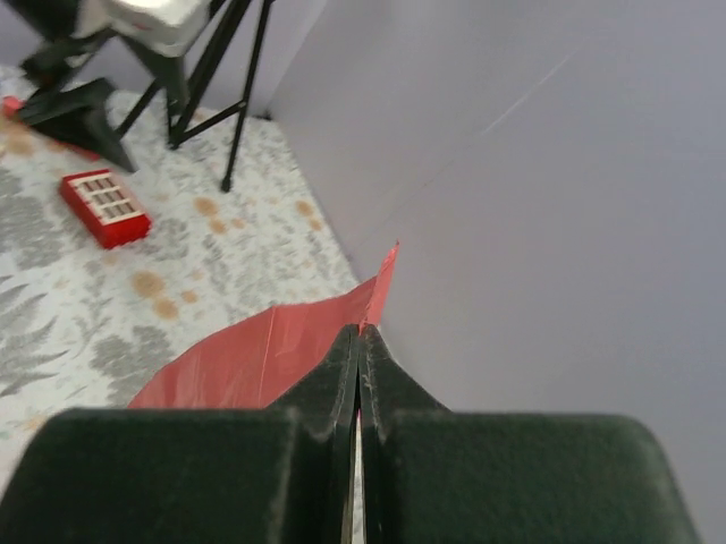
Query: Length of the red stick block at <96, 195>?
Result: 0.104 meters
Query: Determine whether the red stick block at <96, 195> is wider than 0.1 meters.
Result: no
